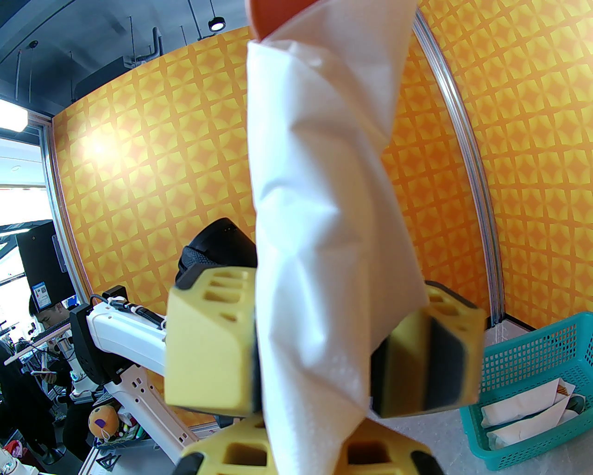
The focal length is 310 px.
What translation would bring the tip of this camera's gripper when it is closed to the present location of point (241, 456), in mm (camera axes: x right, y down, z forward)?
(-17, 1, -26)

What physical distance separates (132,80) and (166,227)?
0.382 meters

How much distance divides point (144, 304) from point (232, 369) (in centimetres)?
68.9

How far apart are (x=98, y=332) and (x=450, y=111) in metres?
0.854

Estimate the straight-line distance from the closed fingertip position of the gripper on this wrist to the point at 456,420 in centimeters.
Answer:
55.3

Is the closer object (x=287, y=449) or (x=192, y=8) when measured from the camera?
(x=287, y=449)

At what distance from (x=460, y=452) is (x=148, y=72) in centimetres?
101.8

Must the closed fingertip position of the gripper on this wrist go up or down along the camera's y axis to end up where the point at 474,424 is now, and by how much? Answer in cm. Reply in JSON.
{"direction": "down", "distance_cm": 20.7}

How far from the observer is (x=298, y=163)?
0.055 m

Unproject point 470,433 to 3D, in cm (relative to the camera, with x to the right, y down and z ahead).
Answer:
(23.9, 25.0, 33.2)

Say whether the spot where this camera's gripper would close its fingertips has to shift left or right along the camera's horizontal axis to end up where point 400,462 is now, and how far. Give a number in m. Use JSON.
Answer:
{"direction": "right", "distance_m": 0.021}

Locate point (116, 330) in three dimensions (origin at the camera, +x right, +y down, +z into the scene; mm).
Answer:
(-201, 81, 284)

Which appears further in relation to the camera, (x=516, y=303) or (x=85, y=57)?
(x=85, y=57)

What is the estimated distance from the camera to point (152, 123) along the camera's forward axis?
593mm

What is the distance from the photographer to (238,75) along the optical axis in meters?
0.604

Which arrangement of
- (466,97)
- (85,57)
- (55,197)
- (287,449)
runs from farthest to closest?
(85,57) > (466,97) > (55,197) > (287,449)

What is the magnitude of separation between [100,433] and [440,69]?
4.377ft

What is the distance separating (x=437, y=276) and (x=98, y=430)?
101.5 centimetres

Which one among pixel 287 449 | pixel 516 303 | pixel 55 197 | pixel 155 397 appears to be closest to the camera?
pixel 287 449

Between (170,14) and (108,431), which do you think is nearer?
(108,431)

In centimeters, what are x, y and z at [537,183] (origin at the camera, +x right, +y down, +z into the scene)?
(50.7, -15.5, 50.0)

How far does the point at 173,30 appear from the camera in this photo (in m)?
2.154

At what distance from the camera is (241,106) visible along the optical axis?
618 millimetres

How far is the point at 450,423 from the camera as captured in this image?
47.5 centimetres

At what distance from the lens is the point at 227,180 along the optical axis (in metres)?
0.642

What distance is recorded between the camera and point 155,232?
63.5 centimetres

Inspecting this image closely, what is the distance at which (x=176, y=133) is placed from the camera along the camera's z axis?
1.992 ft
